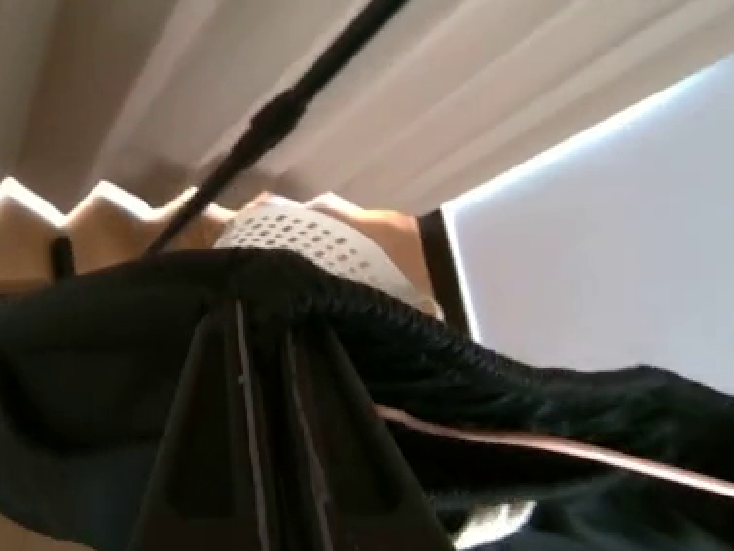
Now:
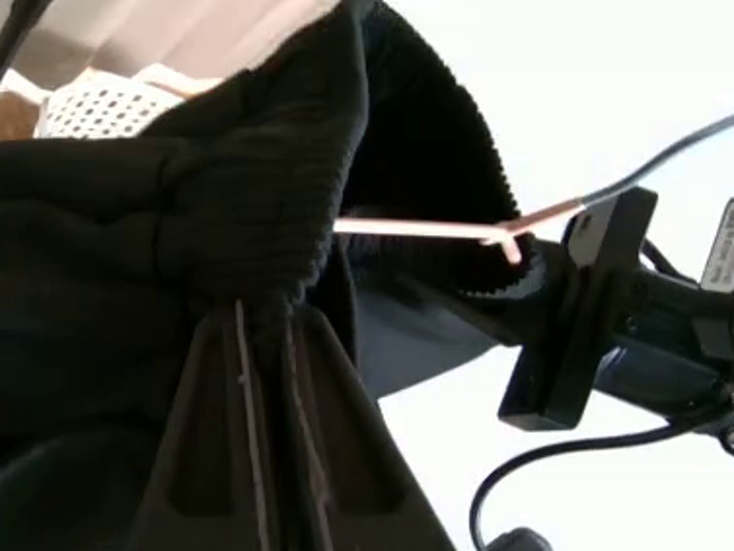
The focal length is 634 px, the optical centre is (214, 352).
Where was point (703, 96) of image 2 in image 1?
out of view
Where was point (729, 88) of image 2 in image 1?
out of view
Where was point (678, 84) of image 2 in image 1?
out of view
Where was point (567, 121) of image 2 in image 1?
out of view
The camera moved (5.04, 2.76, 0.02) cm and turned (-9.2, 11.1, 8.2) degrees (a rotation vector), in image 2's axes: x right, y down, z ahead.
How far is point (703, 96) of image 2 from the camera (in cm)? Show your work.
In image 1: out of view, so can't triangulate
Estimated depth ≈ 103.6 cm
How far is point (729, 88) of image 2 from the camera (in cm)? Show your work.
In image 1: out of view, so can't triangulate
Estimated depth ≈ 101.5 cm
